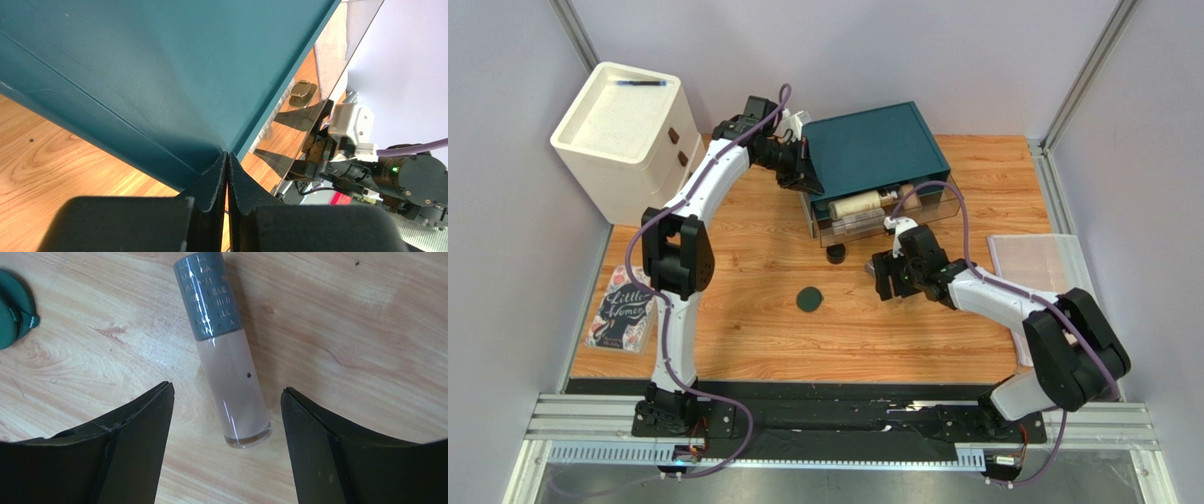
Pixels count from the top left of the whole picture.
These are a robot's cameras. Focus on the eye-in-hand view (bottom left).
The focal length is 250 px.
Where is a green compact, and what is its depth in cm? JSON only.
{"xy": [3, 310], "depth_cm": 17.2}
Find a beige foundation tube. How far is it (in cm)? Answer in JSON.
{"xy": [234, 379], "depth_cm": 14.6}
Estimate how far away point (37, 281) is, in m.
0.180
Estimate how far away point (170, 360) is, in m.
0.178
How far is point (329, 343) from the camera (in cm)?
16.0
